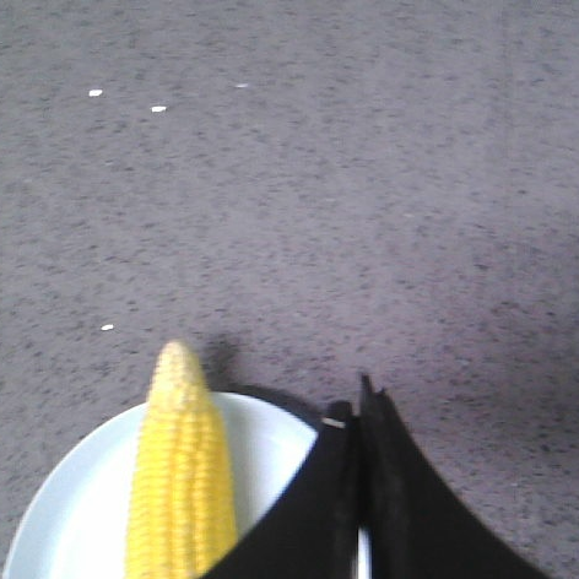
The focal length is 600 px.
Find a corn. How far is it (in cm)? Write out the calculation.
Position in the image: (182, 515)
Opposite edges: (136, 464), (230, 464)
Size in pixels = 230 - 136 = 94 px
Actual size ≈ 3.9 cm
Depth = focal length * actual size / size in pixels = 600 * 3.9 / 94 = 24.9 cm
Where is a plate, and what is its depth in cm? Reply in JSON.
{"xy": [68, 542], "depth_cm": 30.0}
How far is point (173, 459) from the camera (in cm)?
25.6
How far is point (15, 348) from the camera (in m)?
0.34
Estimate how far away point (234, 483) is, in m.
0.30
